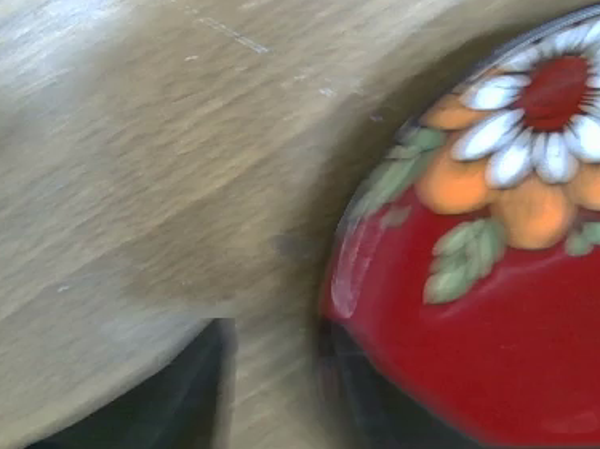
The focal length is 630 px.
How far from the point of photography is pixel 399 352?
0.17 metres

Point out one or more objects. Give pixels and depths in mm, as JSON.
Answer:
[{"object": "red plate", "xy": [572, 248], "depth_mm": 164}]

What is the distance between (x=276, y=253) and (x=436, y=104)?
0.05m

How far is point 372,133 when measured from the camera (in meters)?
0.15

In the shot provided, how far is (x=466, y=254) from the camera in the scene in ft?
0.53

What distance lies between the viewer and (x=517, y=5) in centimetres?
14.7

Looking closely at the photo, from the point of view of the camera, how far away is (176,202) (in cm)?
15.1

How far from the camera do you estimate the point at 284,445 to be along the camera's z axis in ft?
0.60

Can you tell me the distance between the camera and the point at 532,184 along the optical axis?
0.508 ft

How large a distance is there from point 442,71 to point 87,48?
0.264 feet

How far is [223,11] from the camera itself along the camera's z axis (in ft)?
0.45

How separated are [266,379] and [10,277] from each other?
7.2cm

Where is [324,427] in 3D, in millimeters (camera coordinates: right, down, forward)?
(7, 60, 183)

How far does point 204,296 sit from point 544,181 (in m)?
0.09

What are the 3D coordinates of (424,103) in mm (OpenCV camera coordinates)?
(30, -29, 152)

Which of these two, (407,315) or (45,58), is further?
(407,315)

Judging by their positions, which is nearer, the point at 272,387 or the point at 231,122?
the point at 231,122
